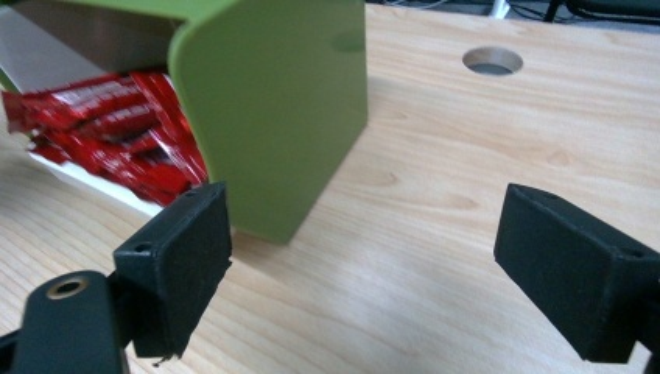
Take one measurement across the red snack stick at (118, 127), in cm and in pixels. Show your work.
Real span ≈ 1.3 cm
Endpoints: (113, 112), (121, 137)
Apparent span = √((121 - 113)² + (137 - 112)²) = 26 px
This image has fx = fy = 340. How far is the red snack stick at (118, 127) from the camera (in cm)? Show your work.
Distance from the camera = focal length · real span / apparent span = 340 · 1.3 / 26 = 17.0 cm
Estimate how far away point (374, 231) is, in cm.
19.7
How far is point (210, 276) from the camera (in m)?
0.080
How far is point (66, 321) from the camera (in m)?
0.050
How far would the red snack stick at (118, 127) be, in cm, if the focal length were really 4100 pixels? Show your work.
Distance from the camera = focal length · real span / apparent span = 4100 · 1.3 / 26 = 205.0 cm
